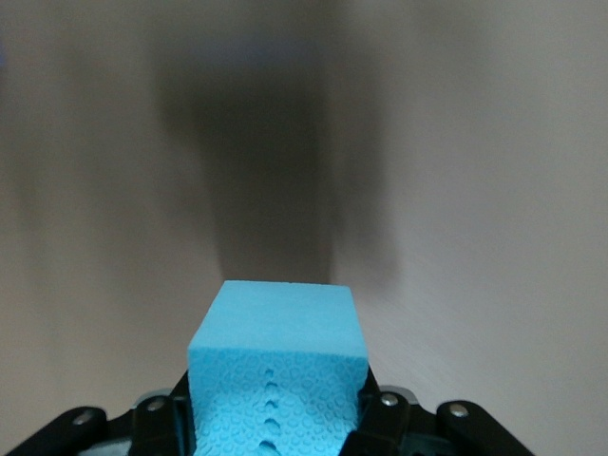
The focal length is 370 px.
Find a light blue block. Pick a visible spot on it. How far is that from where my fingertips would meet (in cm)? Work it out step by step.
Where the fingertips would meet: pixel (281, 363), depth ≈ 16.4 cm
Light blue block: pixel (277, 353), depth ≈ 12.1 cm
Ahead = object depth - fingertip depth = 12.1 - 16.4 = -4.3 cm
Right of the fingertips ≈ 0.1 cm
Down from the fingertips ≈ -1.9 cm
Straight-line distance = sqrt(ahead^2 + right^2 + down^2) = sqrt((-4.3)^2 + 0.1^2 + (-1.9)^2) = 4.7 cm
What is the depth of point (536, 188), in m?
0.21
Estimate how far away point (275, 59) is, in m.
0.22
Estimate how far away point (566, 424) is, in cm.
21.3
